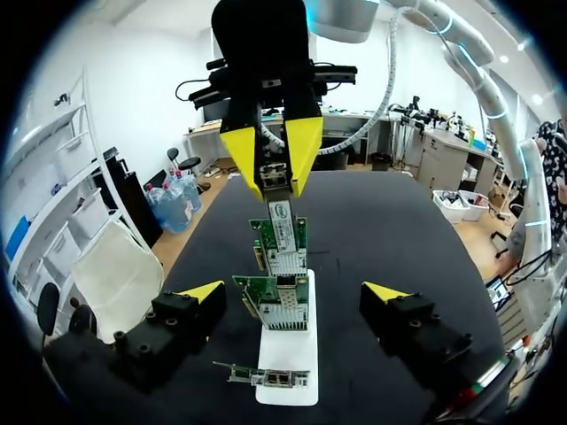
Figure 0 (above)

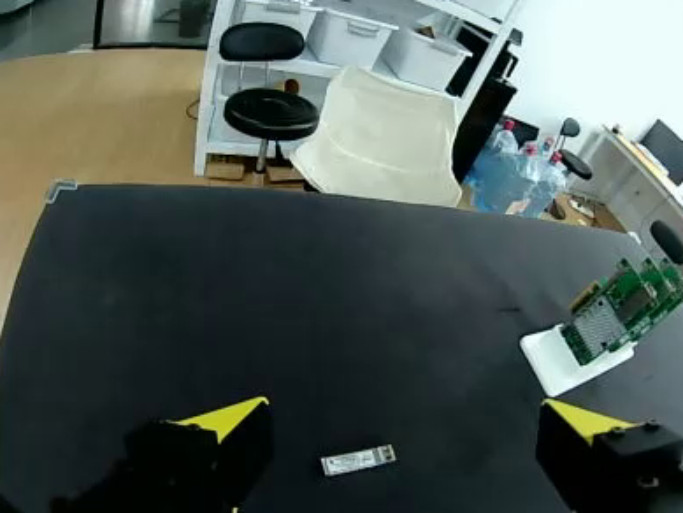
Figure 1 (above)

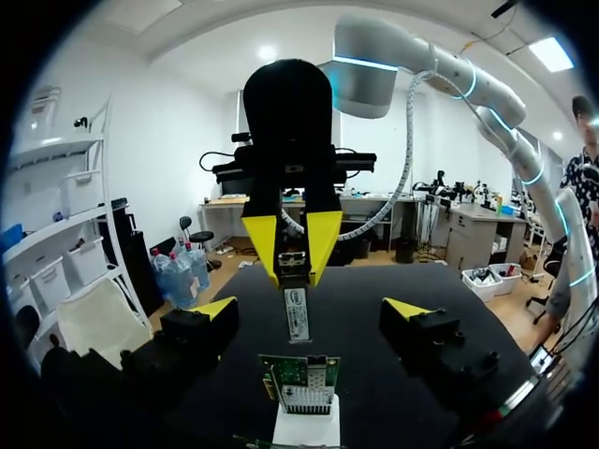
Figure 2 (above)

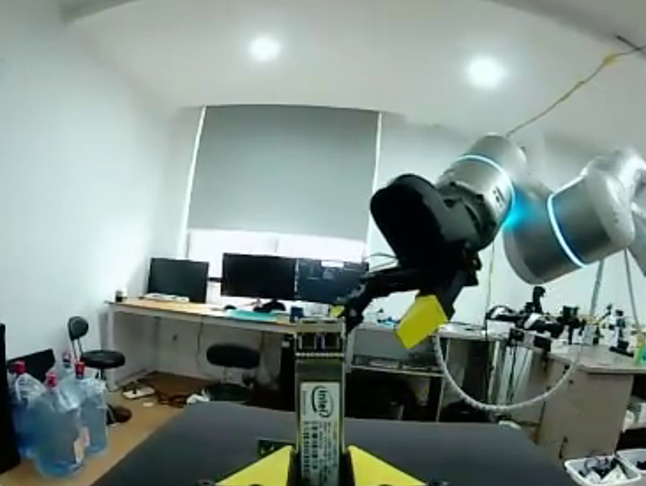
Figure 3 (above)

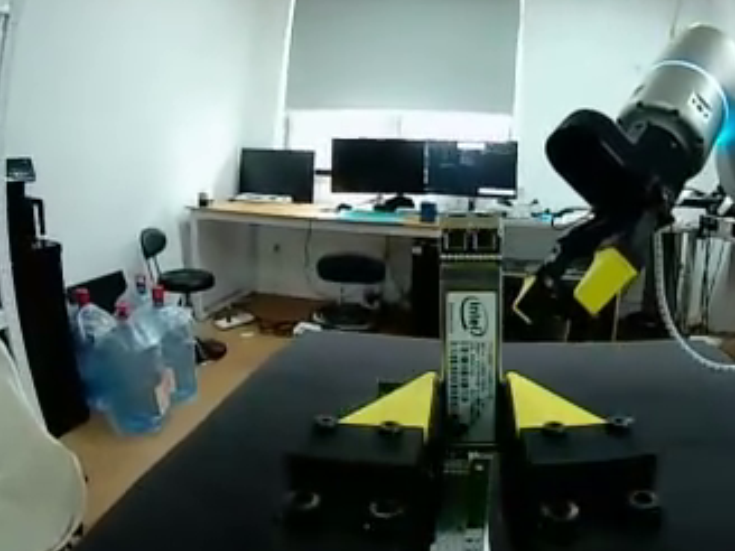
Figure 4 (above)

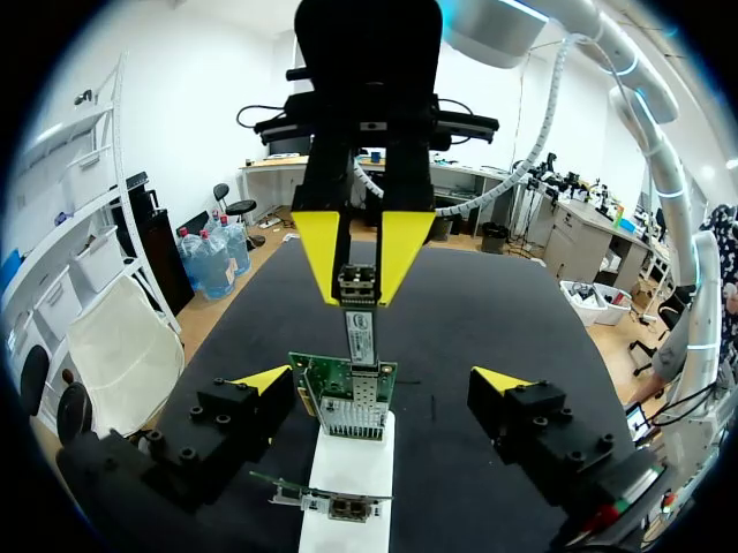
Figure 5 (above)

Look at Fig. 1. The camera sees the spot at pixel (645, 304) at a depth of 262 mm.
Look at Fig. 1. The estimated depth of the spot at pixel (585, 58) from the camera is 1905 mm.
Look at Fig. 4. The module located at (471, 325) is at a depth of 107 mm.
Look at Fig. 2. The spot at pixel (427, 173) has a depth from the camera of 2478 mm.
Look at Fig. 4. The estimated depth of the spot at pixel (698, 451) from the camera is 370 mm.
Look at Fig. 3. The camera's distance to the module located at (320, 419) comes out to 96 mm.
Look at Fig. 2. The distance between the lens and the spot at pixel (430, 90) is 2044 mm.
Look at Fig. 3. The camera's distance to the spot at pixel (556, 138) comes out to 2777 mm.
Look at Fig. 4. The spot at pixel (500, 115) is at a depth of 2831 mm.
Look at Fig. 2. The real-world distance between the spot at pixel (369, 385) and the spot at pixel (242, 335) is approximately 243 mm.
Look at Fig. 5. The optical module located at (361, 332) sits 119 mm from the camera.
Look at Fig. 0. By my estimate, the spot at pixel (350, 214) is 440 mm from the camera.
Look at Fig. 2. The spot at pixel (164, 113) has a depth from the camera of 1554 mm.
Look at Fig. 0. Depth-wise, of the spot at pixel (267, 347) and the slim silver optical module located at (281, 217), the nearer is the slim silver optical module located at (281, 217).
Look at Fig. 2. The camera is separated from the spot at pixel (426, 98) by 2133 mm.
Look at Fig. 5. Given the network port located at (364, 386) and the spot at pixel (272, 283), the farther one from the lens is the spot at pixel (272, 283).
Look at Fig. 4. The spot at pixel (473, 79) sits 2824 mm from the camera.
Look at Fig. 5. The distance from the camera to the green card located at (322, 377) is 146 mm.
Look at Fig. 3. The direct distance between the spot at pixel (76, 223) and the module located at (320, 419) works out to 2714 mm.
